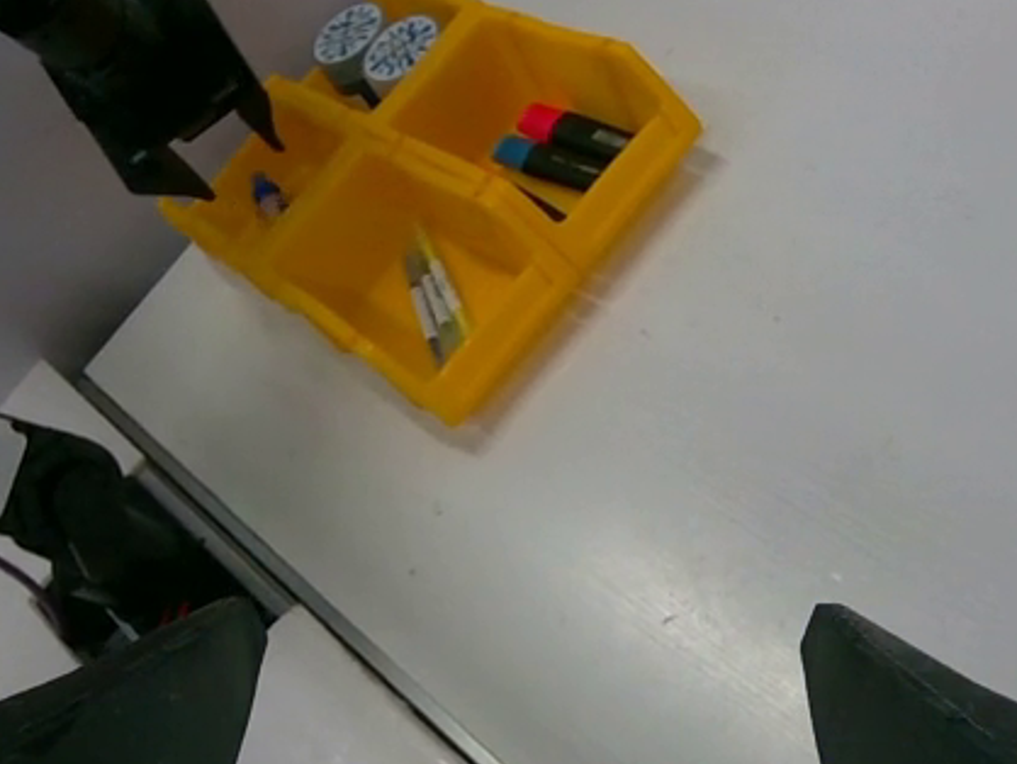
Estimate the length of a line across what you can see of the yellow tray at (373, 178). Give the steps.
Real size: about 24.1 cm
Edge pixels: (312, 321), (544, 24)
Size in the image = sqrt((544 - 312)^2 + (321 - 24)^2) = 377 px
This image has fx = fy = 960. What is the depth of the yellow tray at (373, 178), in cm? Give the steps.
Depth = focal length * real size / size in the image = 960 * 24.1 / 377 = 61.4 cm
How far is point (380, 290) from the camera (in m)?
0.665
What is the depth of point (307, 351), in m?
0.674
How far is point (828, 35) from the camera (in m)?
0.603
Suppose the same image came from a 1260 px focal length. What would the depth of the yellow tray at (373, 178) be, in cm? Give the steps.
Depth = focal length * real size / size in the image = 1260 * 24.1 / 377 = 80.5 cm
